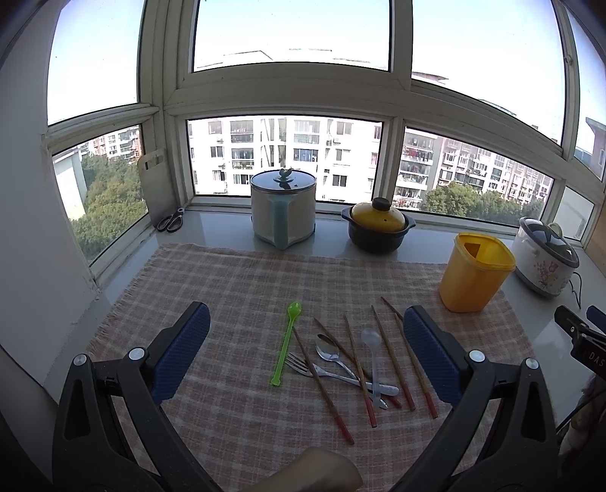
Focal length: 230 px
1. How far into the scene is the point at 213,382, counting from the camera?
approx. 11.1 inches
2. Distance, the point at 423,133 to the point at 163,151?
approx. 32.6 inches
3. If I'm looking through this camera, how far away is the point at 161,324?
approx. 14.0 inches
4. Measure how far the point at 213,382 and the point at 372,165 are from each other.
approx. 27.3 inches
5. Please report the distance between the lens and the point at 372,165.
approx. 27.0 inches
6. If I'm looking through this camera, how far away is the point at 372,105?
approx. 20.9 inches
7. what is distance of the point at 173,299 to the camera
approx. 16.1 inches
